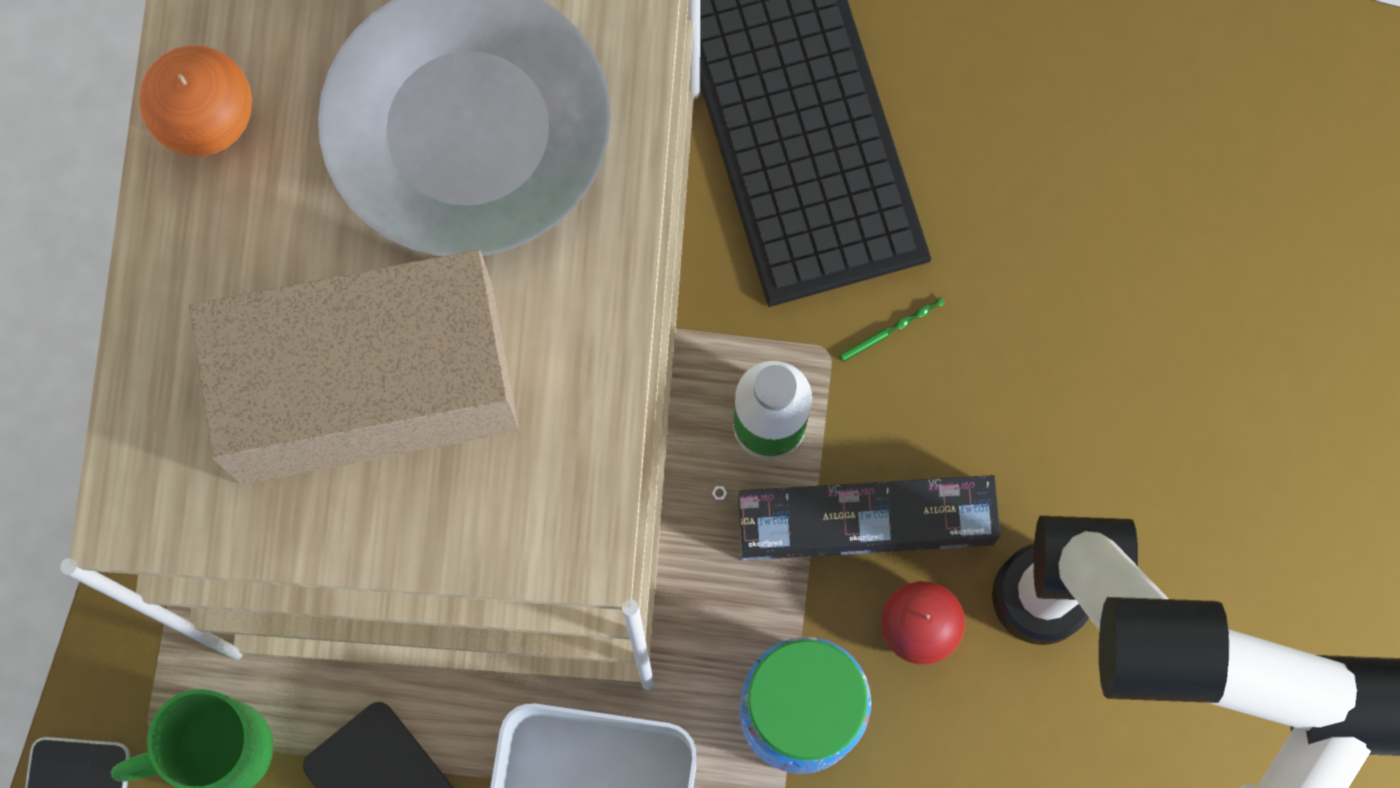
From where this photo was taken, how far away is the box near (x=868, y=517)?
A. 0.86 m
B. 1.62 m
B

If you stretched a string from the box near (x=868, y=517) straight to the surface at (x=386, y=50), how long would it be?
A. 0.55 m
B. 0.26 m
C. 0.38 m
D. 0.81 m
A

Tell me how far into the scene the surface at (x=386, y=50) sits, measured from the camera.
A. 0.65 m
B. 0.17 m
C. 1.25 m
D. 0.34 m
C

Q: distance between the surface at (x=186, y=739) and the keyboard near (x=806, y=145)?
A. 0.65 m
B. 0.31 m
A

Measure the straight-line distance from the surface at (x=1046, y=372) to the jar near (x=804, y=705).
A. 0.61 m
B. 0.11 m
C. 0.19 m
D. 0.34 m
D

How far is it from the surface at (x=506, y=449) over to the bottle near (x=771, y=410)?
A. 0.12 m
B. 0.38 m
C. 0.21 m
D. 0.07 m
B

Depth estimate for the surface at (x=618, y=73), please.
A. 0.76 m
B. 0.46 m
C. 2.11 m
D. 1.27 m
D

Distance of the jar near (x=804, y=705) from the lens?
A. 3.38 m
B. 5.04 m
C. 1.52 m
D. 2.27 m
C

